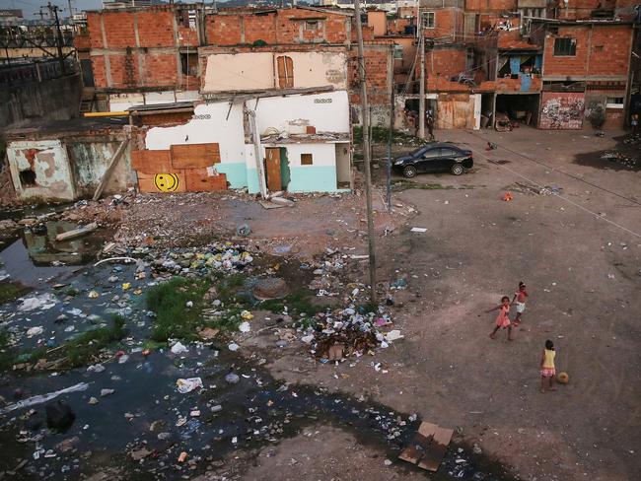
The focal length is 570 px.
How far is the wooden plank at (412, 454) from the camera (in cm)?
810.9
